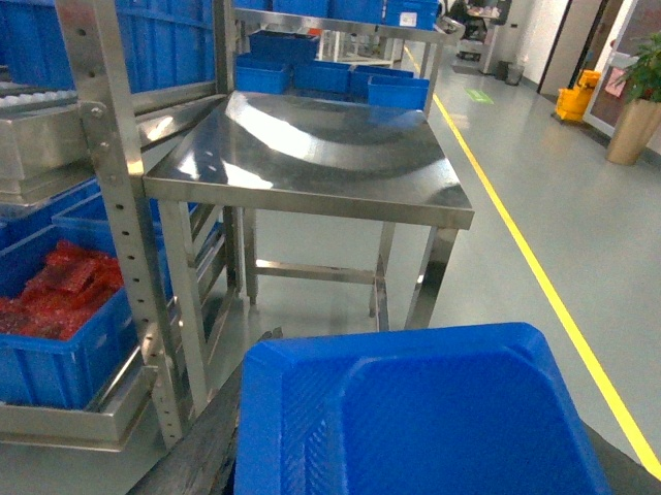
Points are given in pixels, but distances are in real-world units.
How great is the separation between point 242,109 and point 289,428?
1.070 meters

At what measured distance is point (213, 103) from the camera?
1.060 metres

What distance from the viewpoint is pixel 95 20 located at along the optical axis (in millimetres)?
512

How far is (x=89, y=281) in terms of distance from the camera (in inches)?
40.87

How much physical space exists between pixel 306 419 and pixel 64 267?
47.13 inches

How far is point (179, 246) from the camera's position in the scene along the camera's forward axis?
751 millimetres

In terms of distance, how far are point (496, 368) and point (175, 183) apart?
2.230 feet

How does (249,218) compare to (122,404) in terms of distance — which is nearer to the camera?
(122,404)

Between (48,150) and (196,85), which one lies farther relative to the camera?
(196,85)

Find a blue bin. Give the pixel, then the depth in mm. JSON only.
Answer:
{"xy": [62, 356], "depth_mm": 717}

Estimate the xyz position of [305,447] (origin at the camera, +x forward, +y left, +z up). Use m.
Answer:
(0.062, 0.005, -0.028)

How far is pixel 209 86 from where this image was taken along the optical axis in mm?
1109

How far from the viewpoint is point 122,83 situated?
57.2cm

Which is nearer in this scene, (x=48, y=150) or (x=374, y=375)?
(x=374, y=375)

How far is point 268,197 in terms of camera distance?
2.241 feet

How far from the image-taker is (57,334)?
85.7 centimetres

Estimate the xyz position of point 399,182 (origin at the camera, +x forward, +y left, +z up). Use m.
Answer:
(0.758, -0.107, 0.139)

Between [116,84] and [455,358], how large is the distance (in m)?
0.645
